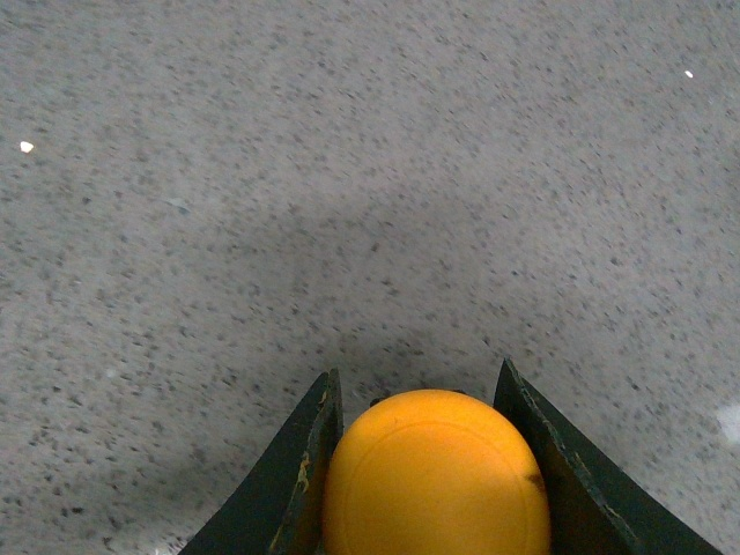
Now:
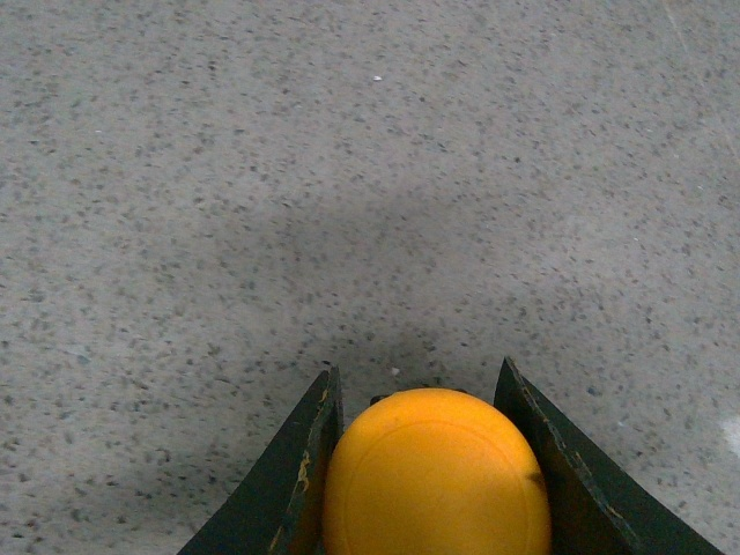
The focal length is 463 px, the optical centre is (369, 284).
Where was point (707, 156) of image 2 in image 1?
[718, 80]
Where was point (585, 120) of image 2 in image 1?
[607, 45]
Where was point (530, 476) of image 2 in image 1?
on the gripper
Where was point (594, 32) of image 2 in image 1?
out of view
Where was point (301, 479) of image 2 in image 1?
on the gripper
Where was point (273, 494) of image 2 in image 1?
on the gripper
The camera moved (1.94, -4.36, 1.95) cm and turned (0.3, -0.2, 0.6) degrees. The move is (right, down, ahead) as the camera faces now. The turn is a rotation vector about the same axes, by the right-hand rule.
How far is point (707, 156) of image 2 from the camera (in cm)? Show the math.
Same point in image 1: (718, 80)
Lens distortion: small
With the camera's turn undone = (718, 80) rotated by (-0.3, 0.2, -0.6) degrees = (718, 79)
Disparity in y = 79 - 156 = -77 px
Pixels from centre = 79 - 284 = -205 px
Depth = (focal length * move down - pixels from centre * move ahead) / disparity = (463 * (-4.36) - (-205) * 1.95) / (-77) = (-2018.68 - (-399.75)) / (-77) = -1618.93 / (-77) = 21.0 cm
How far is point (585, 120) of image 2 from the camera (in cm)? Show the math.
Same point in image 1: (607, 45)
Lens distortion: small
With the camera's turn undone = (607, 45) rotated by (-0.3, 0.2, -0.6) degrees = (606, 45)
Disparity in y = 45 - 120 = -75 px
Pixels from centre = 45 - 284 = -239 px
Depth = (focal length * move down - pixels from centre * move ahead) / disparity = (463 * (-4.36) - (-239) * 1.95) / (-75) = (-2018.68 - (-466.05)) / (-75) = -1552.63 / (-75) = 20.7 cm
